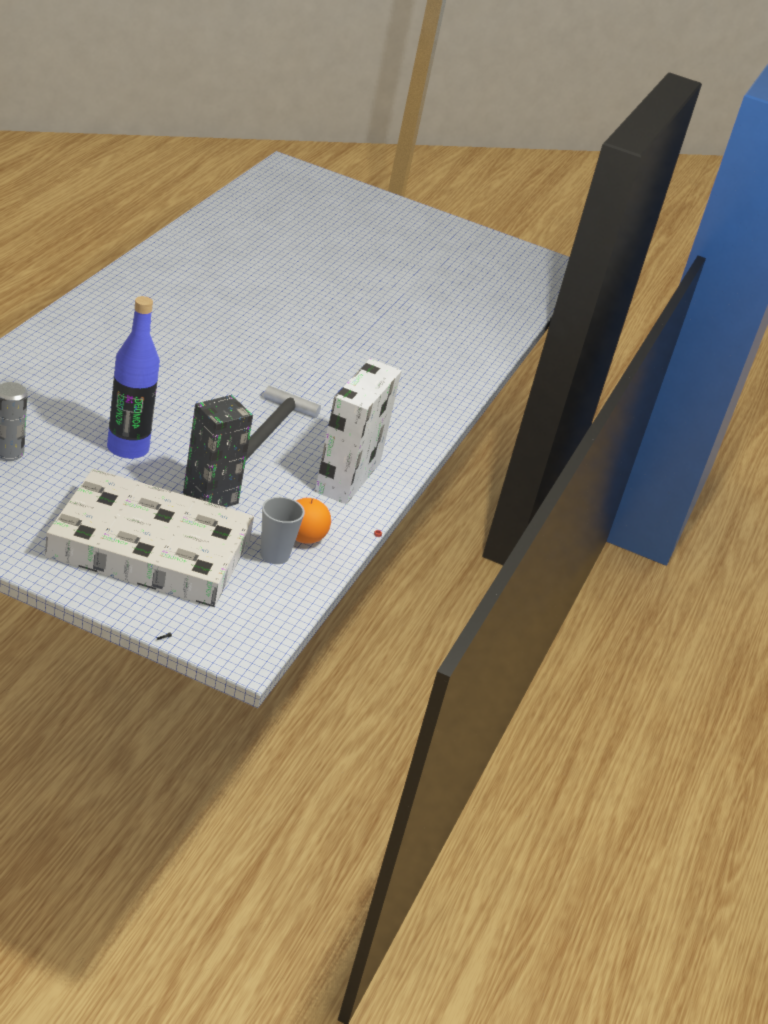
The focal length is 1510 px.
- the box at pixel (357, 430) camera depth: 2.60 m
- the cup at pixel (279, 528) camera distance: 2.47 m
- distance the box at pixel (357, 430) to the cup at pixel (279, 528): 0.25 m
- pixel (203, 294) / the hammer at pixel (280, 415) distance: 0.49 m
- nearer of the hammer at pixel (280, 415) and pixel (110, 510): pixel (110, 510)
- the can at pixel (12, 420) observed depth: 2.56 m
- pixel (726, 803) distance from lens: 3.17 m
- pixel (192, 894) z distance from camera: 2.72 m
